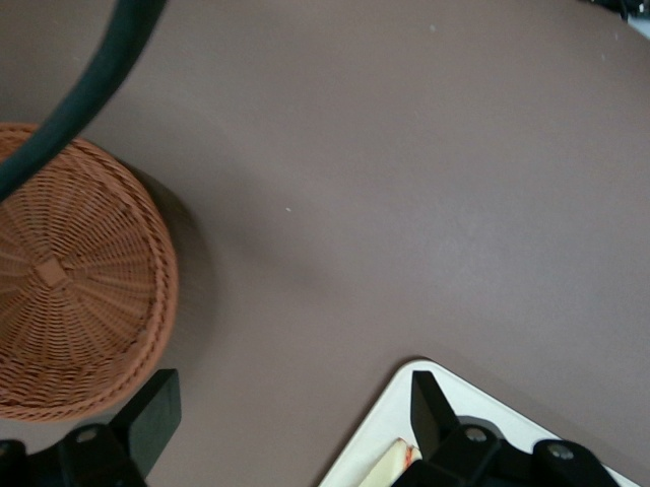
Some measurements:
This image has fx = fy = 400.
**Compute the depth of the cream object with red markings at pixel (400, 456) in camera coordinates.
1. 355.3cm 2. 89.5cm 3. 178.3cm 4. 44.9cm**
4

